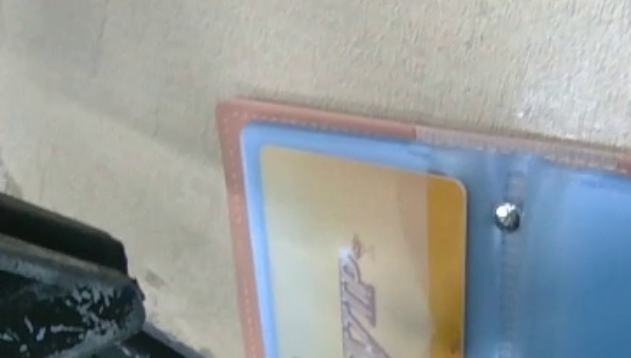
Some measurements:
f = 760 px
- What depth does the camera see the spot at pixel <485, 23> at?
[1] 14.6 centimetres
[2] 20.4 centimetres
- [1] 14.6 centimetres
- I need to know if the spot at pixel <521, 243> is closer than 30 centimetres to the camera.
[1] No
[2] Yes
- [2] Yes
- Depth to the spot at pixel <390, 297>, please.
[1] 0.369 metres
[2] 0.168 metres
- [2] 0.168 metres
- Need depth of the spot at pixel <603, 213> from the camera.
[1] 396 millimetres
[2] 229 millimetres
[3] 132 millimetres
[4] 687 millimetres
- [3] 132 millimetres
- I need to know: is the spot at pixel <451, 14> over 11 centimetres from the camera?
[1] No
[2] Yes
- [2] Yes
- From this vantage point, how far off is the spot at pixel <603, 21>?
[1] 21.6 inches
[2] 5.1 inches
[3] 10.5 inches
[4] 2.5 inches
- [2] 5.1 inches
